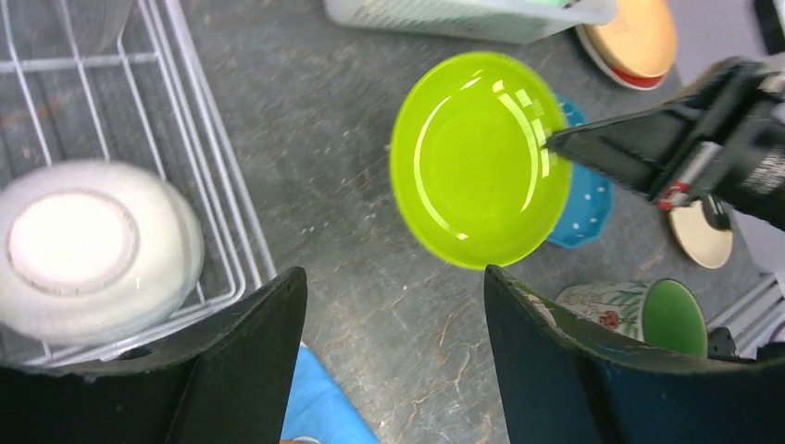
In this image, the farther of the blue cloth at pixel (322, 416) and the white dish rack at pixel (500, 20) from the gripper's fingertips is the white dish rack.
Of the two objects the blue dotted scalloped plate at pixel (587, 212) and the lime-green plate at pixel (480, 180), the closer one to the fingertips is the lime-green plate.
